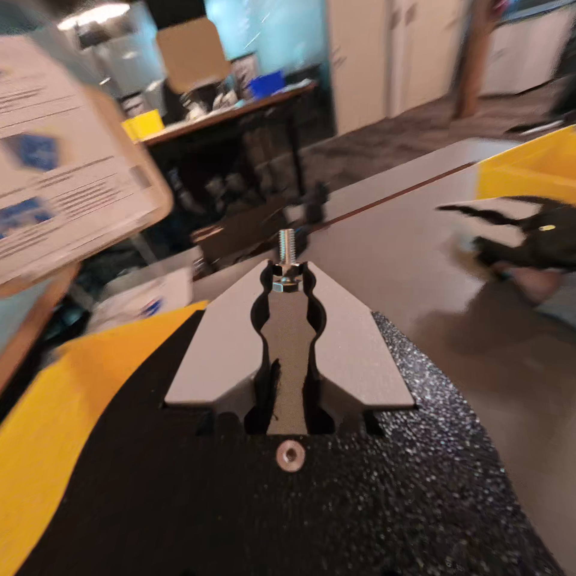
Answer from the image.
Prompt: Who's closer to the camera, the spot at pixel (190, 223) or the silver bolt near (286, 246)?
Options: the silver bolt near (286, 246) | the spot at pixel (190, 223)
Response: the silver bolt near (286, 246)

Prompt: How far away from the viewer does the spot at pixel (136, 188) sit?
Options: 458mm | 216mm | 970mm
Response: 458mm

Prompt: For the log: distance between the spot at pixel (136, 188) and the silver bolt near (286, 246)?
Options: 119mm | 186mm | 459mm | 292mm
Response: 459mm

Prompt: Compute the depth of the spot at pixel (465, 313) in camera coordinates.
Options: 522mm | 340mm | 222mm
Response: 340mm

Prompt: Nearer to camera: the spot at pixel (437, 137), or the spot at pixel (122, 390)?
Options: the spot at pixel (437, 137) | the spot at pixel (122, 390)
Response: the spot at pixel (122, 390)

